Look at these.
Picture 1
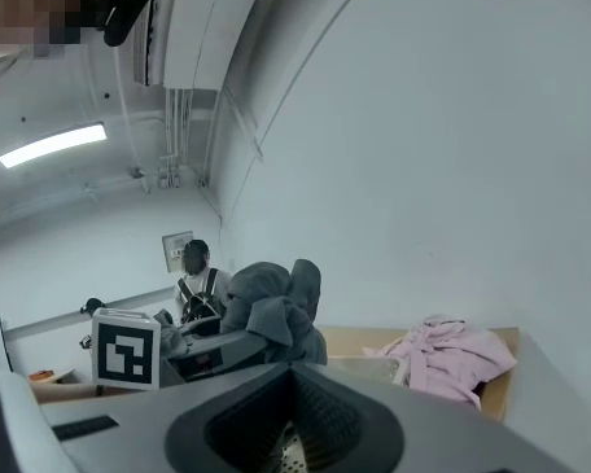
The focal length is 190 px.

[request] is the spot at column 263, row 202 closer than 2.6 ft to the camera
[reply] no
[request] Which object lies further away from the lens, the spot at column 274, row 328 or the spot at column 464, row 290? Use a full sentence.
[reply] Measured from the camera, the farther of the spot at column 274, row 328 and the spot at column 464, row 290 is the spot at column 464, row 290.
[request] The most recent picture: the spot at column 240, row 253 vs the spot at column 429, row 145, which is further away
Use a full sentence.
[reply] Of the spot at column 240, row 253 and the spot at column 429, row 145, the more distant from the viewpoint is the spot at column 240, row 253.
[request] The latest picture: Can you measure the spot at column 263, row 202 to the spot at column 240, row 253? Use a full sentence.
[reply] A string stretched from the spot at column 263, row 202 to the spot at column 240, row 253 would measure 3.7 ft.
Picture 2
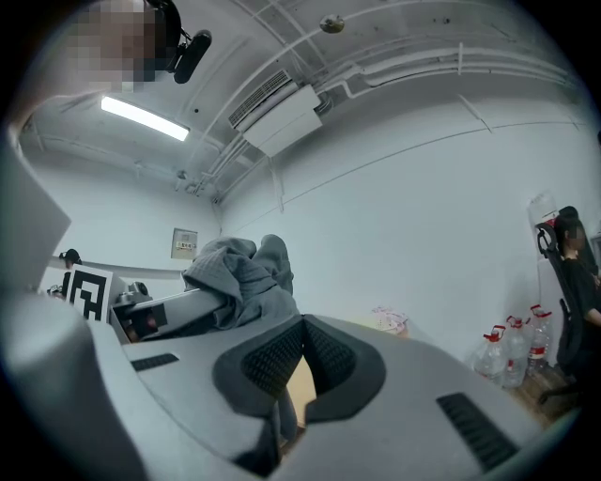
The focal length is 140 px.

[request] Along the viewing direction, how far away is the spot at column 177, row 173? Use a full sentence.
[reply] The spot at column 177, row 173 is at a depth of 5.6 ft.
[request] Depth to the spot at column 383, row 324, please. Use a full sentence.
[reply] The spot at column 383, row 324 appears at a camera distance of 2.1 ft.
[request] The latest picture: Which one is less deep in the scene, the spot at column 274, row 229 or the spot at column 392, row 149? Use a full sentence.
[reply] Comparing how far the spot at column 274, row 229 and the spot at column 392, row 149 are from the camera, the nearer is the spot at column 392, row 149.
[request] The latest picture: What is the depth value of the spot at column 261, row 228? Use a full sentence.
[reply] From where the picture was taken, the spot at column 261, row 228 is about 6.9 ft away.
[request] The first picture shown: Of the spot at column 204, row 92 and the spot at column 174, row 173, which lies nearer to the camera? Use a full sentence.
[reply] The nearer to the camera, of the spot at column 204, row 92 and the spot at column 174, row 173, is the spot at column 204, row 92.
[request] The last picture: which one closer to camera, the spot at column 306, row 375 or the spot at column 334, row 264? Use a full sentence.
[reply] For the spot at column 306, row 375 versus the spot at column 334, row 264, closer to the camera is the spot at column 306, row 375.
